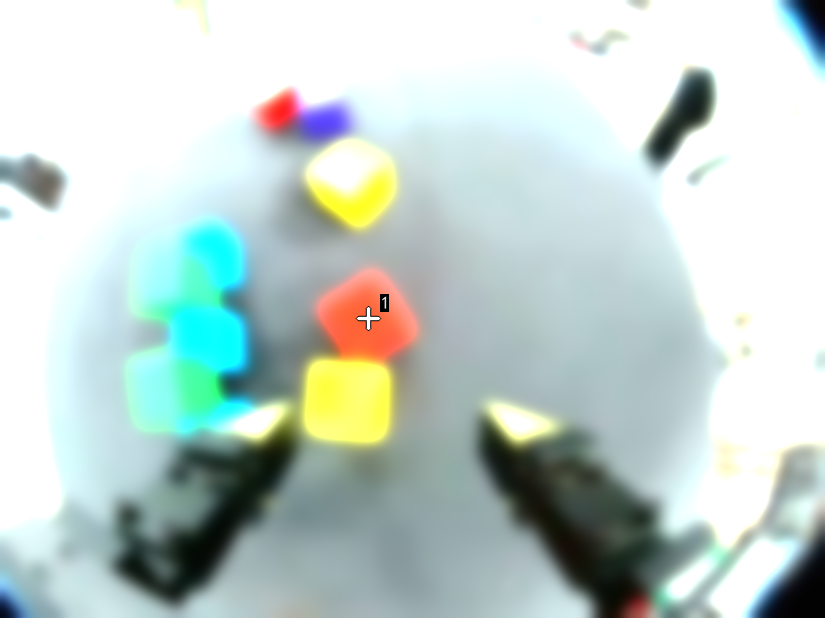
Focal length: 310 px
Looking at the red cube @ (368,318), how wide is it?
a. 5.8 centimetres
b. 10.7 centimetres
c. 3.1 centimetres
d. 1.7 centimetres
c.

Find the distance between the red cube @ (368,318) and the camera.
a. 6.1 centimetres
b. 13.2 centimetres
b.

